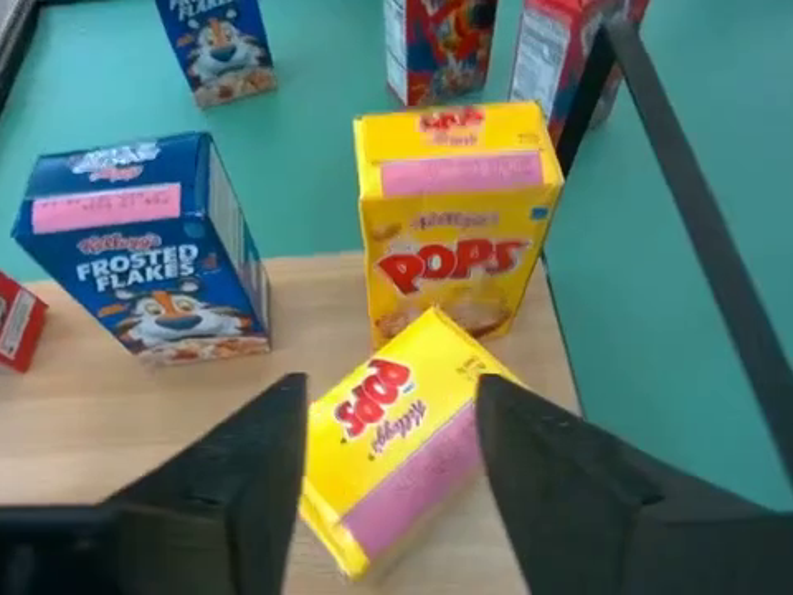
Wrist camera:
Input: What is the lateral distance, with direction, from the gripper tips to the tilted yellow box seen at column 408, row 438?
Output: right: 0.6 cm
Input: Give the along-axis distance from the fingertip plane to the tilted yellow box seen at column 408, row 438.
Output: 2.2 cm
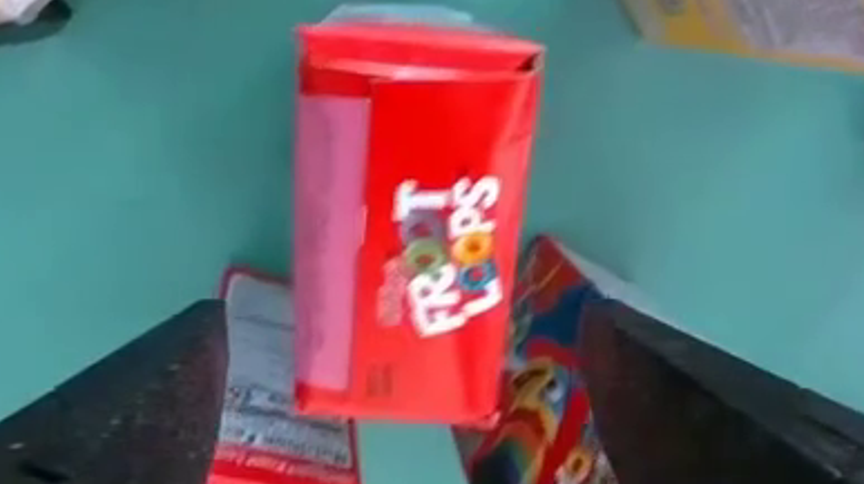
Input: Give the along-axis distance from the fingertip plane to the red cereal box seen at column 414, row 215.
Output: 2.9 cm
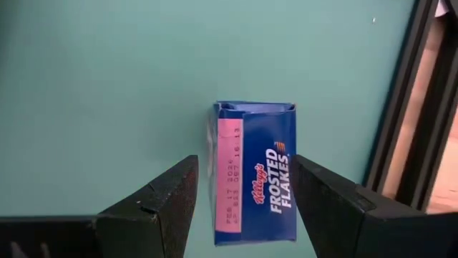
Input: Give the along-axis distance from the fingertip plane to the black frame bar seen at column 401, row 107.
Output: 13.5 cm
